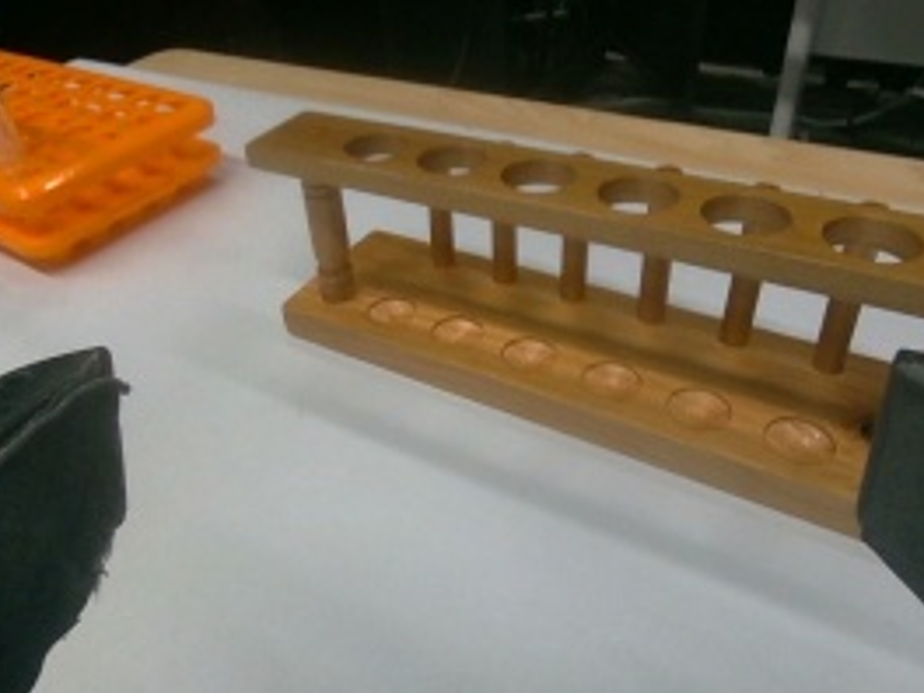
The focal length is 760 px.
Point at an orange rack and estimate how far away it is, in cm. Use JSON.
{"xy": [117, 155], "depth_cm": 37.4}
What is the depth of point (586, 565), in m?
0.219
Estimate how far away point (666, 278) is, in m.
0.269
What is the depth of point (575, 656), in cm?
19.8
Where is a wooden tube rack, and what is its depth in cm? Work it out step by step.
Position in the image: (729, 400)
Edge pixels: (634, 453), (686, 178)
Size in the image = √((686 − 634)² + (453 − 178)²) = 280 px
Actual size ≈ 8.8 cm
Depth = focal length × actual size / size in the image = 760 × 8.8 / 280 = 23.9 cm
